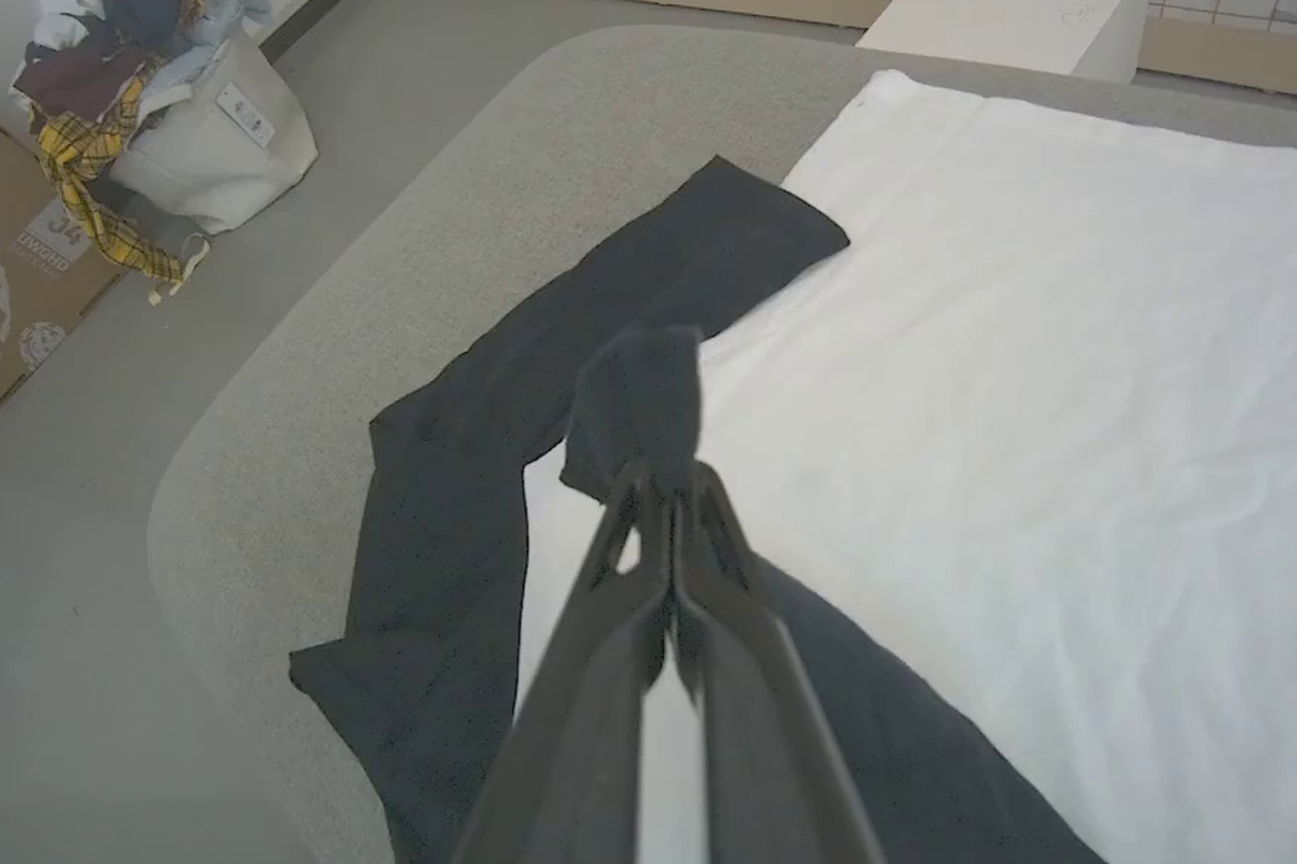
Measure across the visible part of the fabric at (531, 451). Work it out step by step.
Physical size ≈ 31.9 cm
Edges: (348, 742), (717, 159)
Size in the image = √((717 - 348)² + (742 - 159)²) = 690 px
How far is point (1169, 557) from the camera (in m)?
0.210
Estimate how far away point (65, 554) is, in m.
1.215
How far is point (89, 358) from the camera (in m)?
1.454
